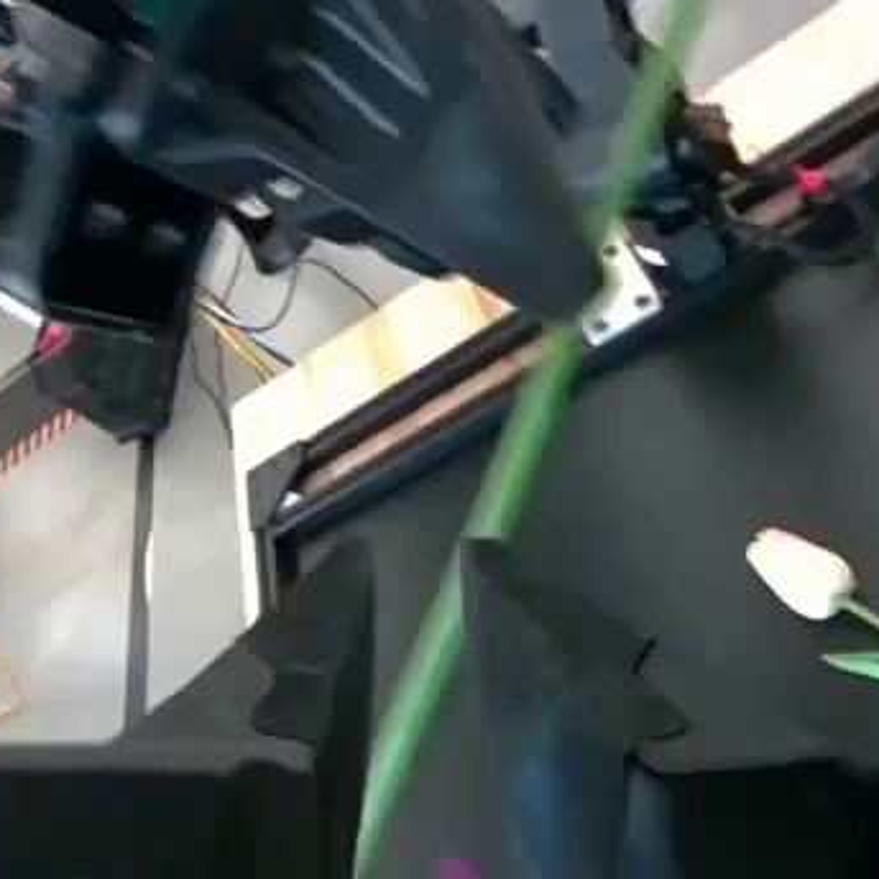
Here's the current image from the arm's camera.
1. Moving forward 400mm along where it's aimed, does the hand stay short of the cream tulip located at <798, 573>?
nope
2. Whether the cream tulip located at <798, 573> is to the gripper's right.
yep
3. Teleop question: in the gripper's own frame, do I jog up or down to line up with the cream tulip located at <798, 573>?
down
